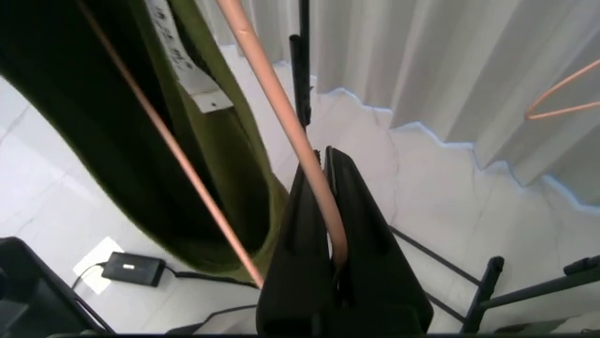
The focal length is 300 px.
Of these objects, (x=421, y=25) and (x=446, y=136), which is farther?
(x=446, y=136)

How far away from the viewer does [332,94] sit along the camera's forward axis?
154.2cm

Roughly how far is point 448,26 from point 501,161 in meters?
0.645

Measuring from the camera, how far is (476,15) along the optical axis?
3.121 feet

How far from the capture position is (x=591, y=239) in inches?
44.09

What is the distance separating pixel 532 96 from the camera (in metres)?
1.001

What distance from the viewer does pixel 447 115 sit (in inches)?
50.18

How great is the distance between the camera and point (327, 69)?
1.443 m

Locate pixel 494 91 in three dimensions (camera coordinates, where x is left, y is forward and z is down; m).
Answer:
(-0.722, 1.084, -0.286)

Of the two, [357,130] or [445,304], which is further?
[357,130]

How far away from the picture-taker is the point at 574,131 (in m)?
1.007

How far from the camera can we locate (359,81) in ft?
4.722

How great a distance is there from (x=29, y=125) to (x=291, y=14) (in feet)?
4.626

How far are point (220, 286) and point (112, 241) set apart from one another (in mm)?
484

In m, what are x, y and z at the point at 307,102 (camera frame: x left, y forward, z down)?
(-0.027, 0.794, -0.176)

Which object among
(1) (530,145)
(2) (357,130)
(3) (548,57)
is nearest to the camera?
(3) (548,57)

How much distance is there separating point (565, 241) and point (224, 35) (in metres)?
1.850

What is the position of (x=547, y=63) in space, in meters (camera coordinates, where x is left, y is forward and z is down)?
(-0.781, 0.918, -0.331)

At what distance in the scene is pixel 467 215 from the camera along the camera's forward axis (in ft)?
3.929

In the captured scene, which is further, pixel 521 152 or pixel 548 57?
pixel 521 152

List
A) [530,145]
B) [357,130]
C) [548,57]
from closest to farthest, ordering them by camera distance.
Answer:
[548,57]
[530,145]
[357,130]

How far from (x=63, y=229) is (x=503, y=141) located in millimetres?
1791

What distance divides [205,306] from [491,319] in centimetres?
98.1
